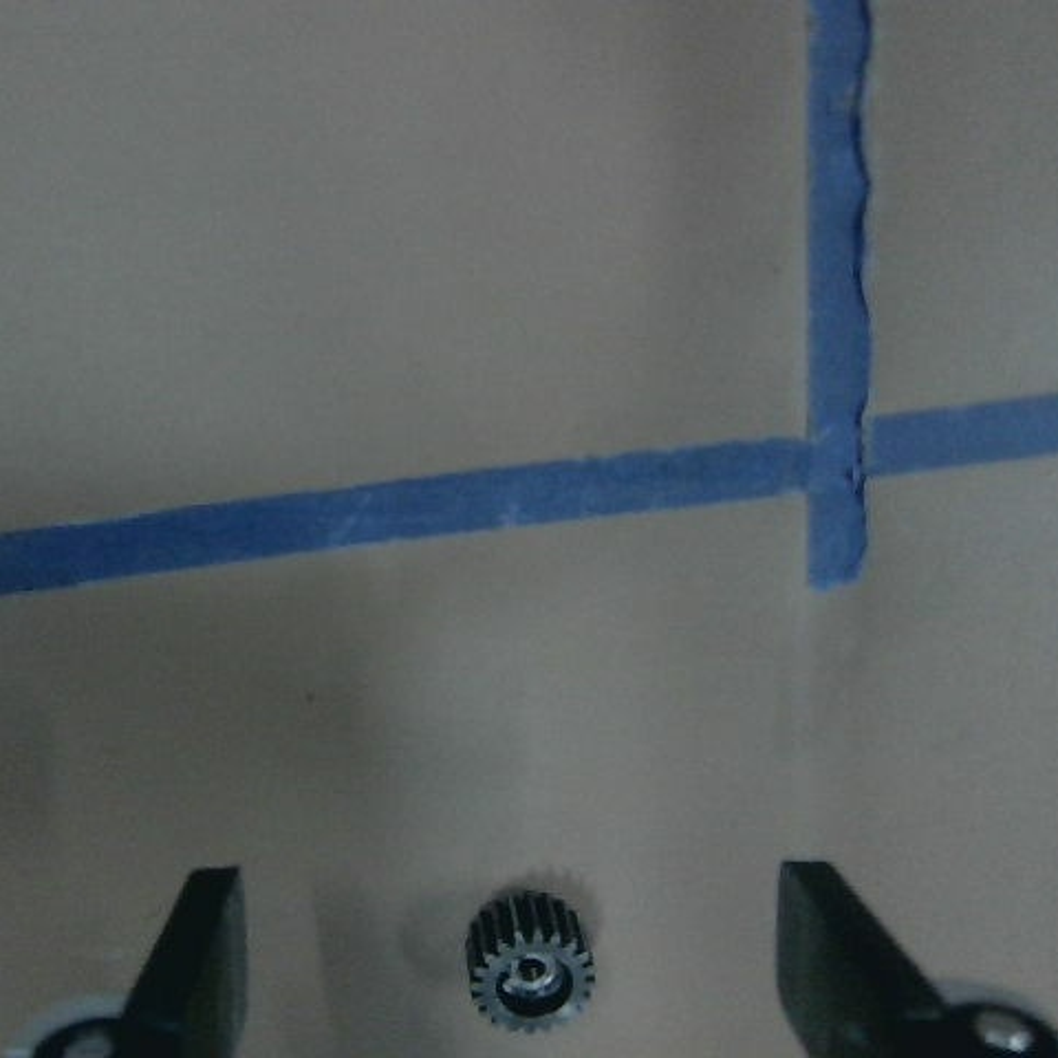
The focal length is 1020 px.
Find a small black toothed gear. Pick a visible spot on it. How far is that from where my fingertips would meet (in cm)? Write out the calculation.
Where the fingertips would meet: pixel (506, 899), depth ≈ 16.0 cm
Small black toothed gear: pixel (525, 946), depth ≈ 17.4 cm
Forward = object depth - fingertip depth = 17.4 - 16.0 = 1.4 cm
Right of the fingertips ≈ 0.4 cm
Down from the fingertips ≈ 1.3 cm
Total distance = √(forward² + right² + down²) = √(1.4² + 0.4² + 1.3²) = 2.0 cm
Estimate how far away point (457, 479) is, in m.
0.159
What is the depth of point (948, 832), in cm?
18.3
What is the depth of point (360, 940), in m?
0.182
